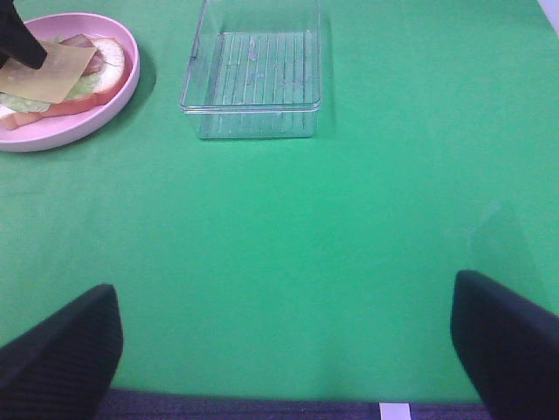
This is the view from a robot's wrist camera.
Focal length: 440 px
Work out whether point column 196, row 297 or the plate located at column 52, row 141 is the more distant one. The plate located at column 52, row 141.
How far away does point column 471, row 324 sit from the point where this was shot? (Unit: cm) 11.0 cm.
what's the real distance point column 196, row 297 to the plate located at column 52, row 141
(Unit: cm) 21.9 cm.
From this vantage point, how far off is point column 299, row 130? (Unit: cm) 43.3 cm.
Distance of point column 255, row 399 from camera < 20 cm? No.
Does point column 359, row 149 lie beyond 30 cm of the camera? Yes.
